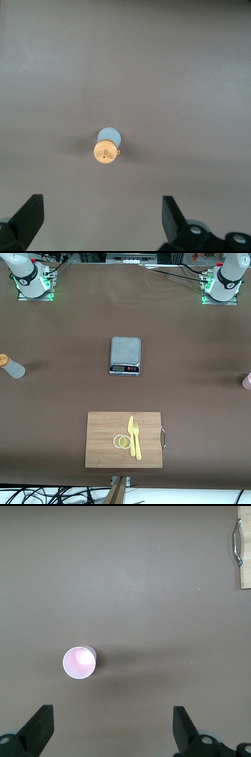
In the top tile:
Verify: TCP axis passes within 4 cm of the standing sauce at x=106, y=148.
yes
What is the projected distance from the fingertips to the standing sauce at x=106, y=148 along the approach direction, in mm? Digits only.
291
